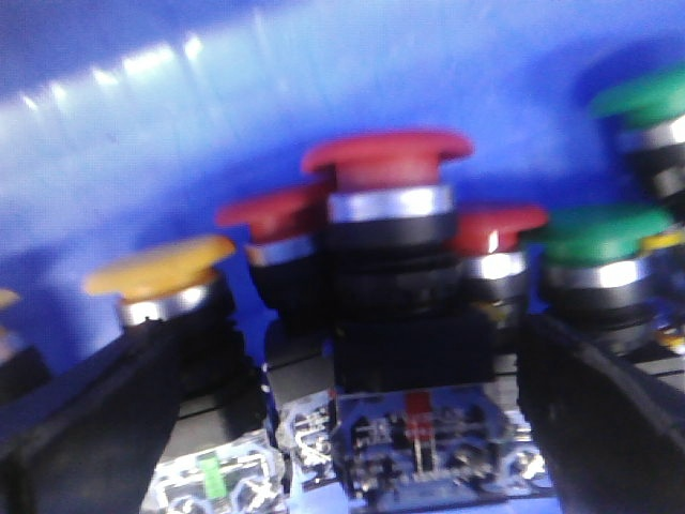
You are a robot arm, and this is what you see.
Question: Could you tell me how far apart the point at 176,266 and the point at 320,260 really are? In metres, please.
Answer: 0.034 meters

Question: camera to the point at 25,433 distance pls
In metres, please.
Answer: 0.069 meters

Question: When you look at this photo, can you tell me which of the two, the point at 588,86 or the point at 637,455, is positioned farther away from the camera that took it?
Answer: the point at 588,86

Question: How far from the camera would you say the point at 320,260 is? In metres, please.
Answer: 0.128 meters

